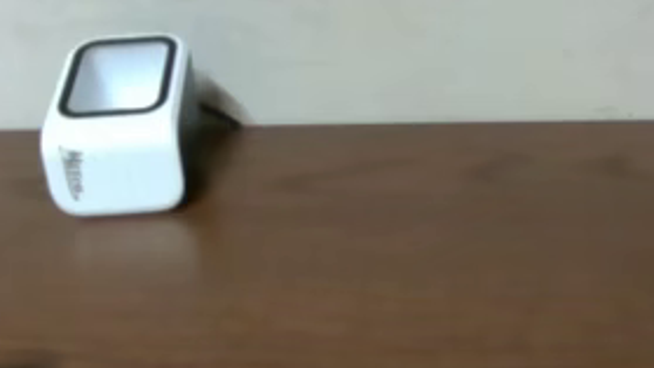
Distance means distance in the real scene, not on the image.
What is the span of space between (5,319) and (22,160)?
0.719ft

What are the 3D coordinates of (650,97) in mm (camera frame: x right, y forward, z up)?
(245, 558, 66)

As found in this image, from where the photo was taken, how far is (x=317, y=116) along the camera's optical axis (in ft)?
2.021

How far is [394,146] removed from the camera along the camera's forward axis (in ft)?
1.880

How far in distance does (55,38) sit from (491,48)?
1.108 feet

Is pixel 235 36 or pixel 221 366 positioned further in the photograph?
pixel 235 36

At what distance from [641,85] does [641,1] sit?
63 mm

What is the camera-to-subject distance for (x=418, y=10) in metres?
0.562

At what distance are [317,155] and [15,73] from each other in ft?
0.864

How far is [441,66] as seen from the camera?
1.897ft

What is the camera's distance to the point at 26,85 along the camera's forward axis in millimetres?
649

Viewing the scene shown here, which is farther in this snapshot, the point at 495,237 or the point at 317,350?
the point at 495,237

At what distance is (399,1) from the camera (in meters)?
0.562

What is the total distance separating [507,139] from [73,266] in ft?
1.022

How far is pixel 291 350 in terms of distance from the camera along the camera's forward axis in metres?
0.374

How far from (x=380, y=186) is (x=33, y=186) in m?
0.251

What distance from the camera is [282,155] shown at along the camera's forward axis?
1.887 feet

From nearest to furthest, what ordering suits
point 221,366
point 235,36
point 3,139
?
point 221,366 → point 235,36 → point 3,139

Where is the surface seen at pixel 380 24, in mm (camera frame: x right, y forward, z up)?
(42, 572, 117)

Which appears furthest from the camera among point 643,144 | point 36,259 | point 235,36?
point 235,36

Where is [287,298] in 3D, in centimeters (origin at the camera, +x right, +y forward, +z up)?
(-2.0, 41.4, -6.3)

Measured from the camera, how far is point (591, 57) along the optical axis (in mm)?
553

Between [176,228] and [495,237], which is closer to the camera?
[495,237]
